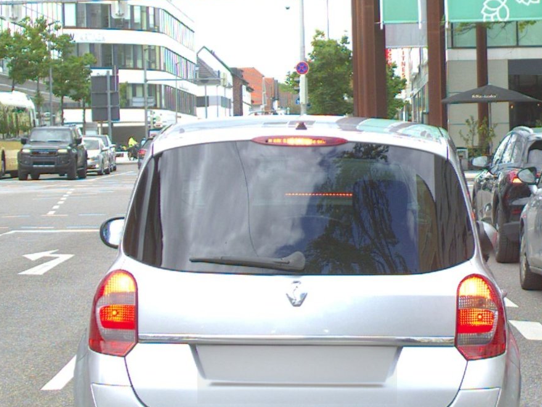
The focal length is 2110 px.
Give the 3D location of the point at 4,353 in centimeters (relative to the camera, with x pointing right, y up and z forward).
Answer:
(-179, -100, 1431)

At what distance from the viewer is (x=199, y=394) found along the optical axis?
751 cm

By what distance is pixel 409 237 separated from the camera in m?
7.60

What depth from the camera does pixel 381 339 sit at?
7487 mm

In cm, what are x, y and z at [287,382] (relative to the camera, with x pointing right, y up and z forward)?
(6, -62, 742)

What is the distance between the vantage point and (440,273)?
296 inches

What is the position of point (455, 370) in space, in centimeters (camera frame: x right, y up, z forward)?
(66, -59, 752)

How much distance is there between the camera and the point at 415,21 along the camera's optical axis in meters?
65.4

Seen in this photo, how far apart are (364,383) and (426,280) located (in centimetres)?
43

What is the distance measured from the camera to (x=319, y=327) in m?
7.63

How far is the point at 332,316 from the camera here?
7.48m

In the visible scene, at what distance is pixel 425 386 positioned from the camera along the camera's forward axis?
24.6ft

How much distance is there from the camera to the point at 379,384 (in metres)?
7.56
